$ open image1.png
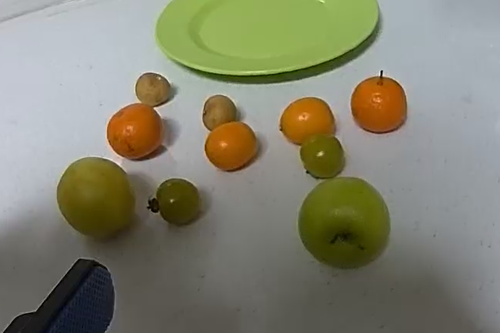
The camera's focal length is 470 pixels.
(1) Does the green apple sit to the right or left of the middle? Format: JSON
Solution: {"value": "right"}
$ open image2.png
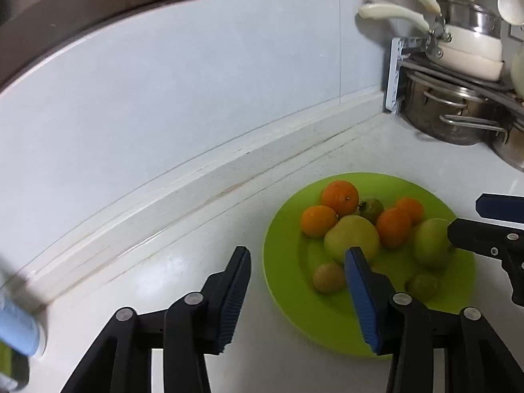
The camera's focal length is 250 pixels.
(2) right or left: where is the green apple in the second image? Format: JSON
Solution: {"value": "right"}
